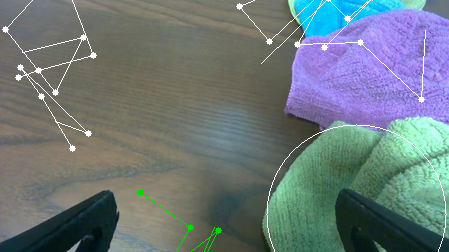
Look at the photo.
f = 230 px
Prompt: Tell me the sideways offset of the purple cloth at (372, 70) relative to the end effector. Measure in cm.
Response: 12 to the right

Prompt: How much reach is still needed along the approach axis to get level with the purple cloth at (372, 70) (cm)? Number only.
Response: 12

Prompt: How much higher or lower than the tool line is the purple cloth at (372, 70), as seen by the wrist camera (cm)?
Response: 4 up

